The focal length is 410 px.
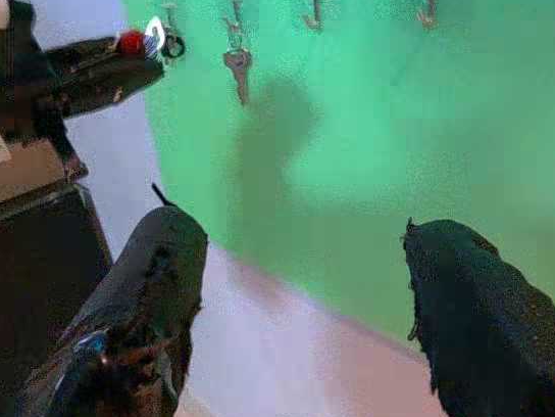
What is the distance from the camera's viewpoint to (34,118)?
21.4cm

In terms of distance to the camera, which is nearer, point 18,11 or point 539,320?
point 539,320

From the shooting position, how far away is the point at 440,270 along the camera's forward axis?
0.271 feet

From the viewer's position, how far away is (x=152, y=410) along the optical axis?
0.068 metres

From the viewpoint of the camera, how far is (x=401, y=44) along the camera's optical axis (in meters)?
0.256

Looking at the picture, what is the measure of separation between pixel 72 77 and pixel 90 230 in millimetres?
690

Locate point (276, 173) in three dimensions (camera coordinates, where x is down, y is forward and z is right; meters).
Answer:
(-0.033, 0.386, -0.001)

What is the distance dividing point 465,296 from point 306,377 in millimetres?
477

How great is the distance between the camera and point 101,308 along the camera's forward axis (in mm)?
65

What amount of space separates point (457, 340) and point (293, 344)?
0.448m

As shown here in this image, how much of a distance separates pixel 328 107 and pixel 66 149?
186 mm

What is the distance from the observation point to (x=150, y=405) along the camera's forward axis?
0.219ft

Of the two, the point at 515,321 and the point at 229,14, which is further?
the point at 229,14

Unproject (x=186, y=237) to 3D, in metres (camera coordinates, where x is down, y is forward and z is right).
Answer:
(0.006, 0.087, -0.020)

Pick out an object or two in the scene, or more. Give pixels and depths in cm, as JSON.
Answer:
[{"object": "single key", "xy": [239, 65], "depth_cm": 35.6}]

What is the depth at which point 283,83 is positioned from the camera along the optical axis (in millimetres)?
334

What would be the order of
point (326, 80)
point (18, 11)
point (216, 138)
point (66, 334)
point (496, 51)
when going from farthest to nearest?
point (216, 138)
point (326, 80)
point (496, 51)
point (18, 11)
point (66, 334)

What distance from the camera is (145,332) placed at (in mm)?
63
